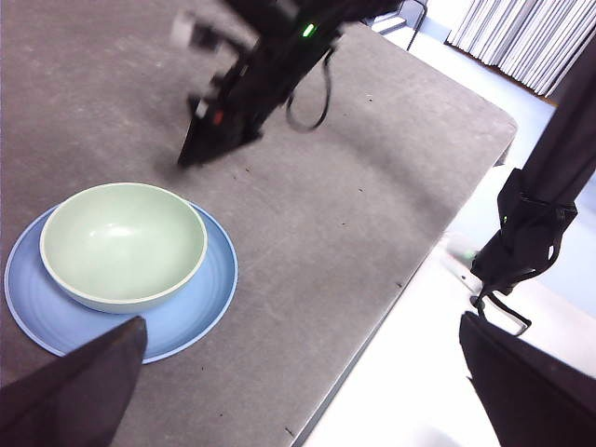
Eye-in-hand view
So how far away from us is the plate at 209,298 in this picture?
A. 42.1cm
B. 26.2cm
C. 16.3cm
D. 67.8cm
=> A. 42.1cm
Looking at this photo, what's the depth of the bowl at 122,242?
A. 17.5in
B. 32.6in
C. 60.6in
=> A. 17.5in
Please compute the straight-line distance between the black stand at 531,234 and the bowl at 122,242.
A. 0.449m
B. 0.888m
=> A. 0.449m
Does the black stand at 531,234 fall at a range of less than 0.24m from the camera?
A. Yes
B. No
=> B. No
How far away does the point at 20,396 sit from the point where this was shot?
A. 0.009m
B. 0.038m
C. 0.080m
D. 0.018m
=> C. 0.080m
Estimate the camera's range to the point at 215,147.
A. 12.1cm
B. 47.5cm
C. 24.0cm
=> B. 47.5cm
